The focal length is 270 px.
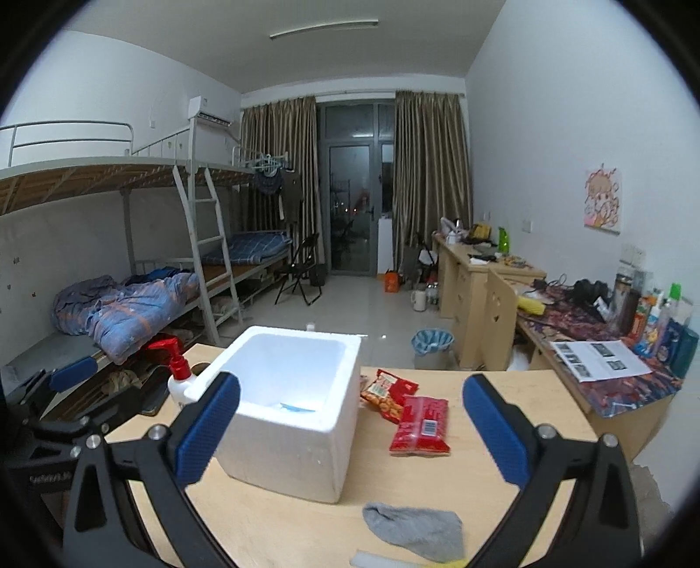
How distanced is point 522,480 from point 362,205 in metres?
3.878

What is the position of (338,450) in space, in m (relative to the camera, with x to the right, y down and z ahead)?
(-0.013, 0.158, 0.246)

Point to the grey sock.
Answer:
(414, 530)

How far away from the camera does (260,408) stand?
0.232m

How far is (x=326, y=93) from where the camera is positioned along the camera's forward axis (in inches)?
119.40

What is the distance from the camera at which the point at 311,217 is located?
11.937 feet

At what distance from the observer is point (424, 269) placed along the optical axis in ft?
9.917

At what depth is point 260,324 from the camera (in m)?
2.460

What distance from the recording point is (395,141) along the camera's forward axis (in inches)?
123.94

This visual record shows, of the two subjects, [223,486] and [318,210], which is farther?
[318,210]

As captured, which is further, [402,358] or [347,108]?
[347,108]

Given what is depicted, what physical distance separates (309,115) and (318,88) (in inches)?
19.21

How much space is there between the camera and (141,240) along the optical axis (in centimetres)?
204.1

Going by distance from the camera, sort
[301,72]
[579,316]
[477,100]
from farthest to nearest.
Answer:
[301,72], [477,100], [579,316]

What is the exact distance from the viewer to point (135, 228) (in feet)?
6.376

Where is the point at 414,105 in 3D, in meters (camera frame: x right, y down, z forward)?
(0.873, -2.629, 2.890)

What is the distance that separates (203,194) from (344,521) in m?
3.623

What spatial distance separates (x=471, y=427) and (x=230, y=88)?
467.7 cm
